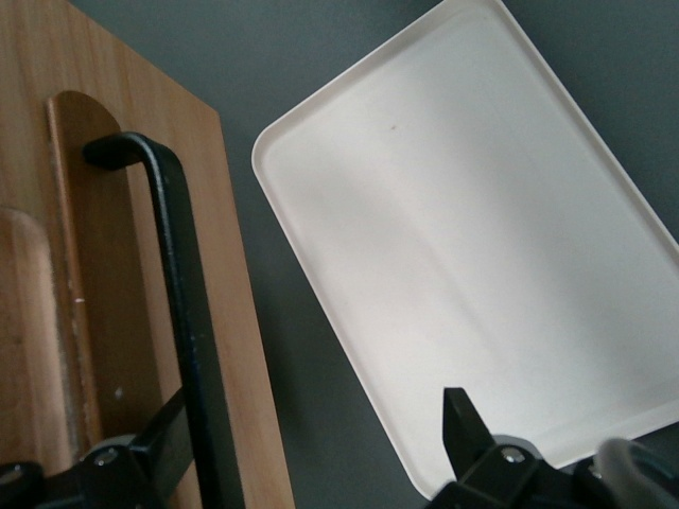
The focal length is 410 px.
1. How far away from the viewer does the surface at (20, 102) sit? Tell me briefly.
Estimated at 12.1 centimeters.
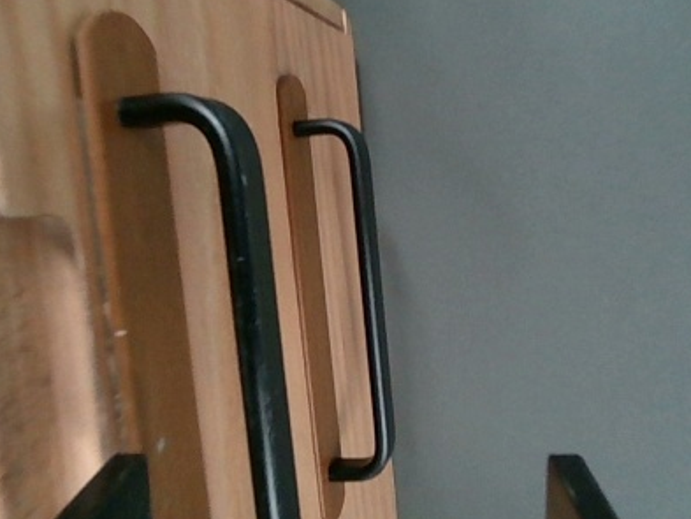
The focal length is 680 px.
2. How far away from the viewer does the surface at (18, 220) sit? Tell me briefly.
Estimated at 15.5 centimeters.
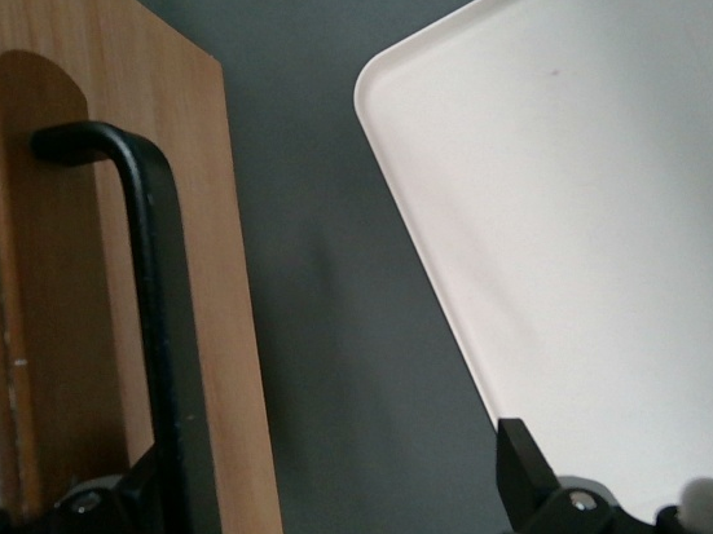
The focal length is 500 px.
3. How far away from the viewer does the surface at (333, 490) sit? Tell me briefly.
Estimated at 39.1 centimeters.
